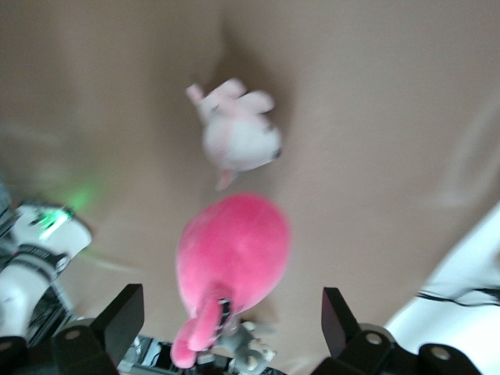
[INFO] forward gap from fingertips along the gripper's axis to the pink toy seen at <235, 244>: 8.2 in
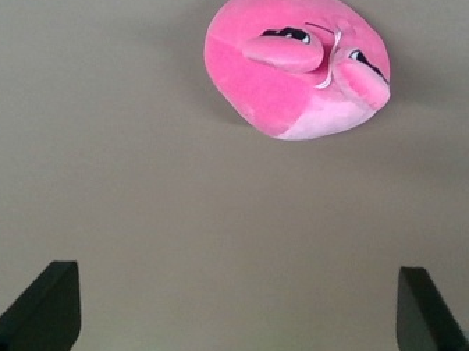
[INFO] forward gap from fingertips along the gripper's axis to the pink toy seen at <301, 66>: 10.5 in
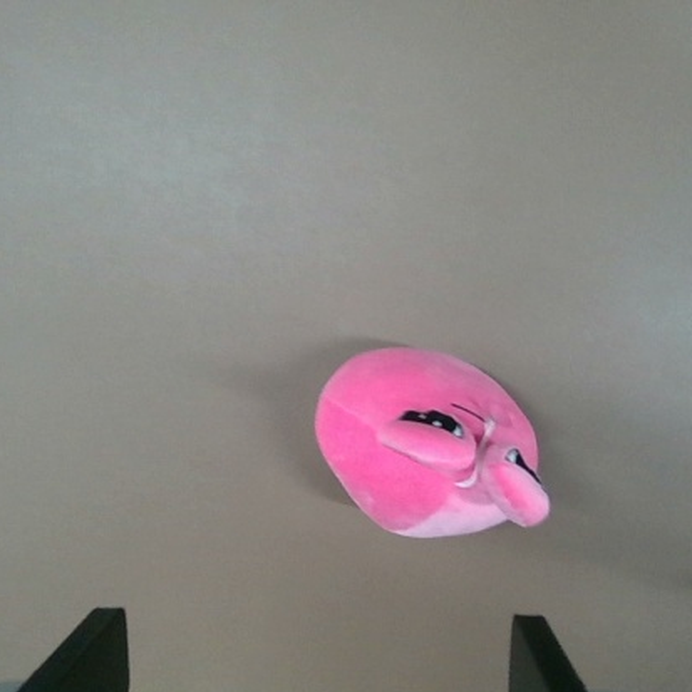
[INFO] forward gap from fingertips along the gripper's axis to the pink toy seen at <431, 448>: 10.0 in
